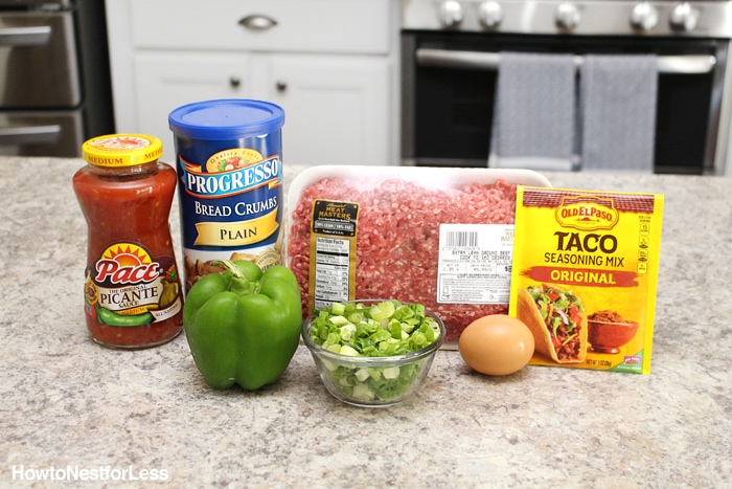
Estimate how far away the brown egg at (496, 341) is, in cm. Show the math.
Opposite edges: (457, 344), (535, 344)
True size ≈ 8.7 cm
Size in the image = 535 − 457 = 78 px
Focal length ≈ 850 px
Distance from the camera = focal length × true size ÷ size in the image = 850 × 8.7 ÷ 78 = 94.8 cm
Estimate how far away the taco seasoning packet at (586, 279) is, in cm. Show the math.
Opposite edges: (586, 190), (586, 368)
True size ≈ 20.9 cm
Size in the image = 368 − 190 = 178 px
Distance from the camera = focal length × true size ÷ size in the image = 850 × 20.9 ÷ 178 = 99.8 cm
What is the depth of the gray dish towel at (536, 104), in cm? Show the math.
Opposite edges: (531, 54), (531, 168)
True size ≈ 33.3 cm
Size in the image = 168 − 54 = 114 px
Distance from the camera = focal length × true size ÷ size in the image = 850 × 33.3 ÷ 114 = 248.3 cm
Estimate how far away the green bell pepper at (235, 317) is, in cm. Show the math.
Opposite edges: (247, 260), (247, 390)
True size ≈ 14.1 cm
Size in the image = 390 − 260 = 130 px
Distance from the camera = focal length × true size ÷ size in the image = 850 × 14.1 ÷ 130 = 92.2 cm
